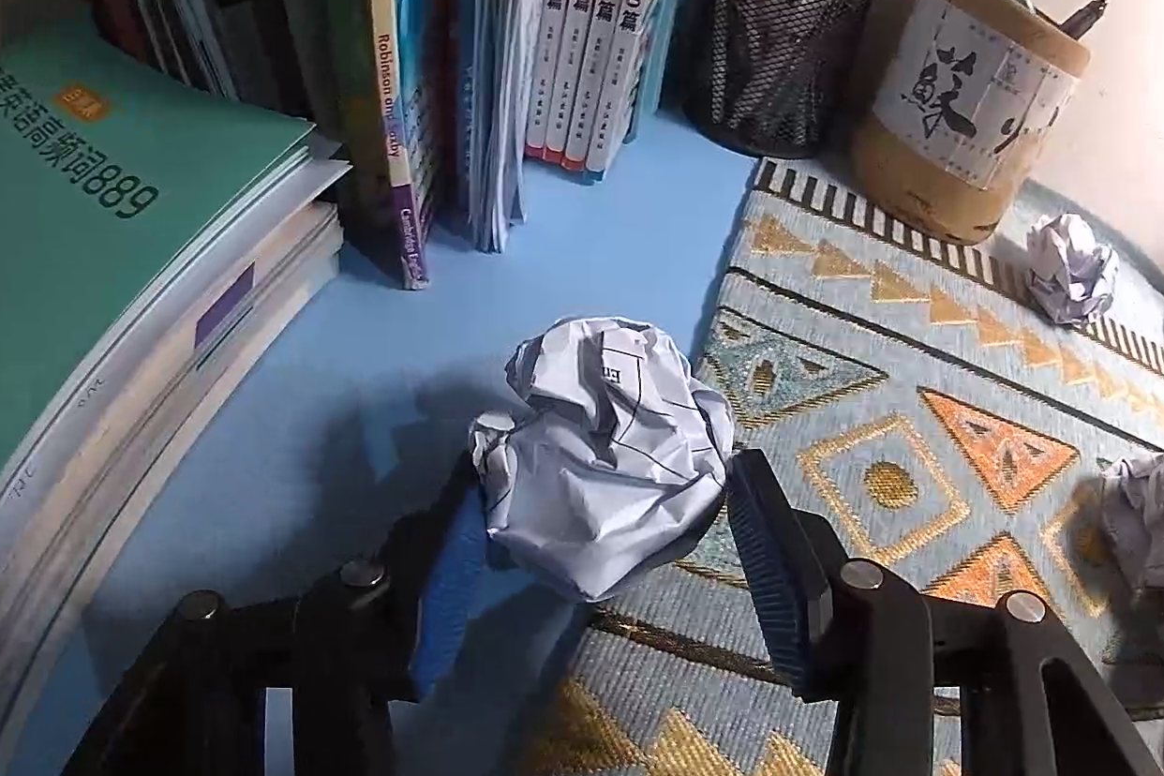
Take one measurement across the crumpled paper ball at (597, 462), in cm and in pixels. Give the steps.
Actual size: about 5.2 cm
Edges: (542, 573), (663, 331)
Apparent size = sqrt((663 - 542)^2 + (573 - 331)^2) = 271 px
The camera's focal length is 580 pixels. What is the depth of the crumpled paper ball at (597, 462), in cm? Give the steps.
Depth = focal length * actual size / apparent size = 580 * 5.2 / 271 = 11.1 cm
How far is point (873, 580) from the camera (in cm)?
7.3
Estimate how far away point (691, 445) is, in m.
0.108
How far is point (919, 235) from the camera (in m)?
0.244
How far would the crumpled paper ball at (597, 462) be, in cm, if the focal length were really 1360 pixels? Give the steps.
Depth = focal length * actual size / apparent size = 1360 * 5.2 / 271 = 26.1 cm
